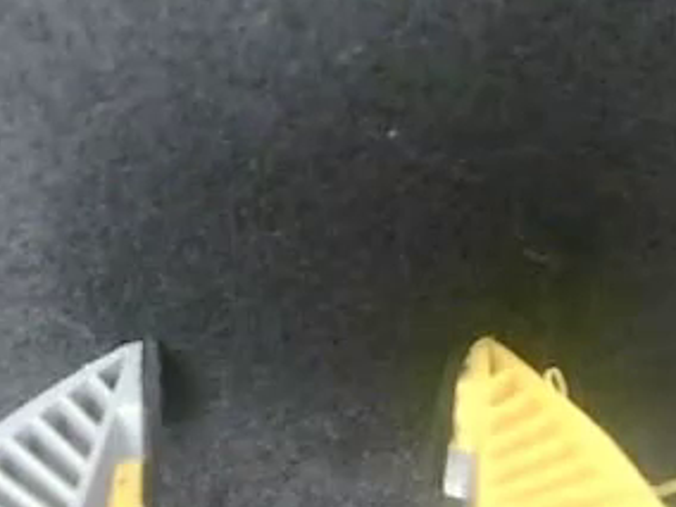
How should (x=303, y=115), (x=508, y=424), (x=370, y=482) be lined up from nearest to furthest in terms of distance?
(x=508, y=424), (x=303, y=115), (x=370, y=482)

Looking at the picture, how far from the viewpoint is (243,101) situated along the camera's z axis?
13.7 centimetres

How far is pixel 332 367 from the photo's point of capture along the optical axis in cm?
15.6

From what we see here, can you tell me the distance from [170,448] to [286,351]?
2.5cm

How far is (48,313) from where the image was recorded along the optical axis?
15.1 centimetres

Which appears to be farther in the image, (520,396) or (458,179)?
(458,179)

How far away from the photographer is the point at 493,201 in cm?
14.3

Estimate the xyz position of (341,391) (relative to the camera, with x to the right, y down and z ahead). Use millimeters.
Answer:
(0, 20, 158)

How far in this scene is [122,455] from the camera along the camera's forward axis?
0.391 ft

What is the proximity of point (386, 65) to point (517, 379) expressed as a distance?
4.1cm

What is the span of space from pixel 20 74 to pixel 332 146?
41 millimetres

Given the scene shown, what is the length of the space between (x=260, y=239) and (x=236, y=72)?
2.4 centimetres

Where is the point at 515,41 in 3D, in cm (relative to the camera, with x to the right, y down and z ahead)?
(2.2, -2.6, 13.3)

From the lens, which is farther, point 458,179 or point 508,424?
point 458,179

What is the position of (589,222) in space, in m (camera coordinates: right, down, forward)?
(0.033, -0.004, 0.145)

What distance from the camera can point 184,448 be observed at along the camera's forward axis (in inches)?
6.39

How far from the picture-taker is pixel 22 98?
0.443ft

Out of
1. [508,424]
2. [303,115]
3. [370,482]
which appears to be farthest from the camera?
[370,482]

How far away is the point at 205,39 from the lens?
0.436 ft

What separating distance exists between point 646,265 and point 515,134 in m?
0.027

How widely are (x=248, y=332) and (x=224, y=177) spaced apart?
24mm

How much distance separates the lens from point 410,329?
153 millimetres

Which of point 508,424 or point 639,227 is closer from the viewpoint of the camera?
point 508,424
